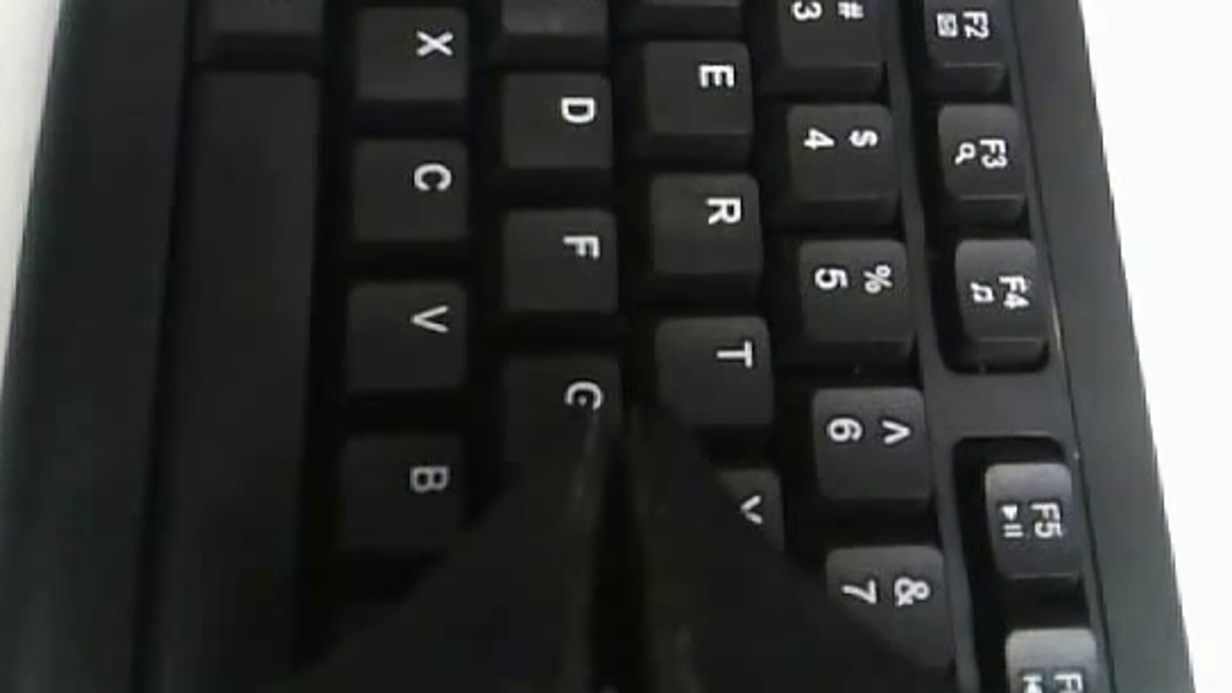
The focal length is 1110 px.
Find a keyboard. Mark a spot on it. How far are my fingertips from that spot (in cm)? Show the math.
Where the fingertips would meet: at (613, 545), depth ≈ 12.0 cm
Keyboard: at (522, 84), depth ≈ 14.8 cm
Ahead = object depth - fingertip depth = 14.8 - 12.0 = 2.8 cm
Right of the fingertips ≈ -1.2 cm
Down from the fingertips ≈ -5.3 cm
Distance = sqrt(ahead^2 + right^2 + down^2) = sqrt(2.8^2 + (-1.2)^2 + (-5.3)^2) = 6.1 cm
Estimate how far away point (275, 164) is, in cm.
14.3
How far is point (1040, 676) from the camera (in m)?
0.13
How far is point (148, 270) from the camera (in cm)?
14.1
